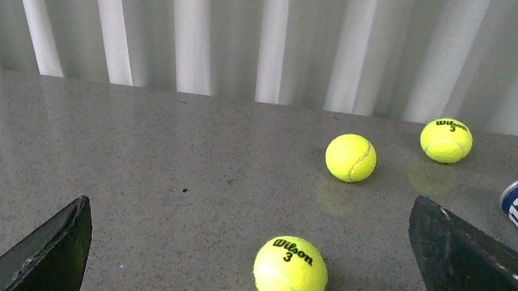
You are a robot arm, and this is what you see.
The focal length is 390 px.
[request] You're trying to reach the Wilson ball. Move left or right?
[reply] right
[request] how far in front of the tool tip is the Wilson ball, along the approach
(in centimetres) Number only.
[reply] 16.3
